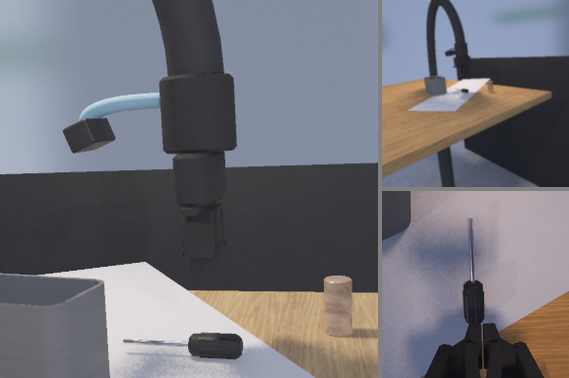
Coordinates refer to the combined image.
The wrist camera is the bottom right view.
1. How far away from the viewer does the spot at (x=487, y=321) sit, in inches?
8.9 inches.
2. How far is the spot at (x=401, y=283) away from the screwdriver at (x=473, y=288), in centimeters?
7.9 centimeters.
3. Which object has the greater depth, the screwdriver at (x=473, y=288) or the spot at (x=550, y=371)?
The spot at (x=550, y=371).
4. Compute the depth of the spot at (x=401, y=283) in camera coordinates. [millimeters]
207 millimeters.
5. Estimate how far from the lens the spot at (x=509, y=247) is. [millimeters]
189 millimeters.
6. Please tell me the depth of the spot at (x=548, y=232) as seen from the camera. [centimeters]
18.2 centimeters.
